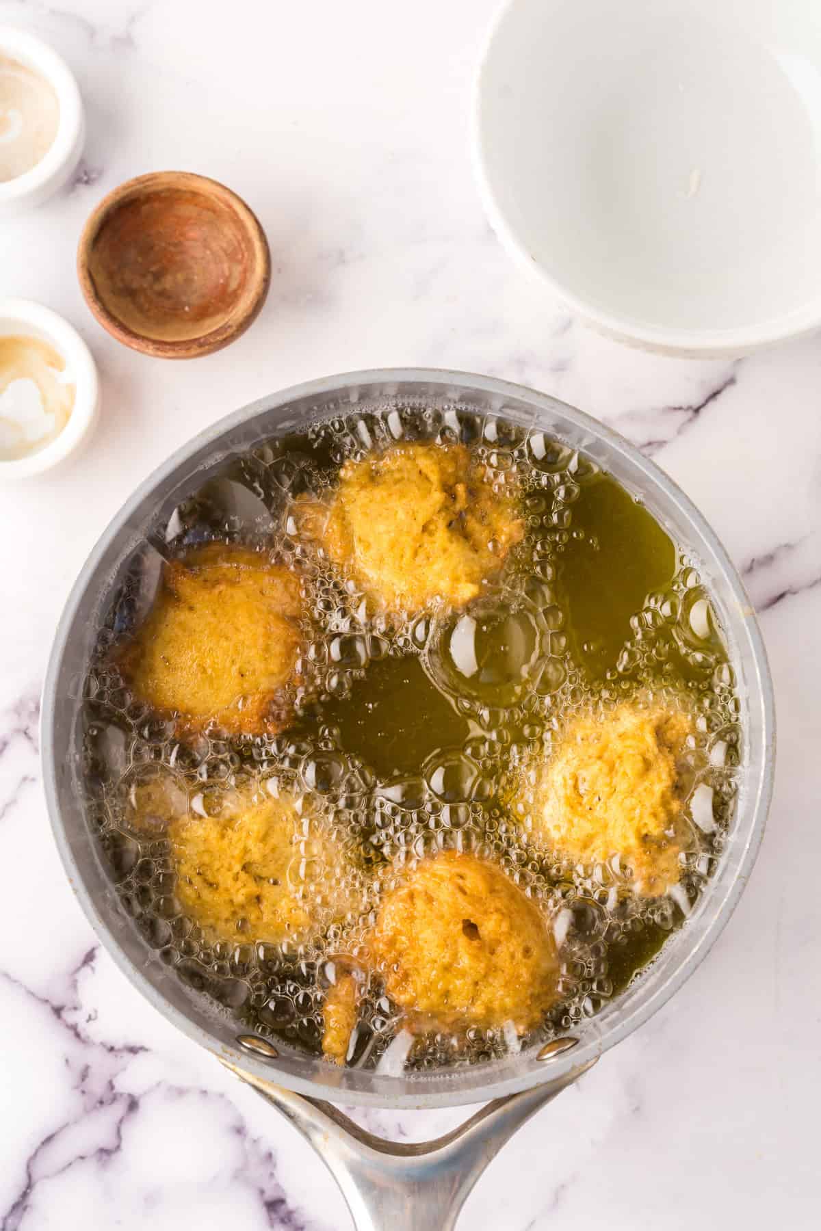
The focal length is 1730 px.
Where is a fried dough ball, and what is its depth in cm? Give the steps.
Position in the image: (416, 524)
Opposite edges: (306, 520), (522, 532)
Size in the image = sqrt((522 - 306)^2 + (532 - 520)^2) = 216 px
Actual size: about 6.4 cm
Distance from the camera = focal length * actual size / size in the image = 1730 * 6.4 / 216 = 51.3 cm
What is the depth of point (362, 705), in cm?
51.2
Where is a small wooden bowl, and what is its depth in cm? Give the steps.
Position in the image: (174, 265)
Opposite edges: (85, 228), (263, 301)
Size in the image = sqrt((263 - 85)^2 + (301 - 228)^2) = 192 px
Actual size: about 6.0 cm
Distance from the camera = focal length * actual size / size in the image = 1730 * 6.0 / 192 = 54.1 cm
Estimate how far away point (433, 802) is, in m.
0.51
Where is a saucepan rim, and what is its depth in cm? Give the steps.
Position in the image: (754, 787)
Opposite edges: (422, 368), (453, 1101)
Size in the image = sqrt((453 - 422)^2 + (1101 - 368)^2) = 734 px
Actual size: about 20.4 cm
Distance from the camera = focal length * actual size / size in the image = 1730 * 20.4 / 734 = 48.1 cm
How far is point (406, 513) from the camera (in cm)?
50.4
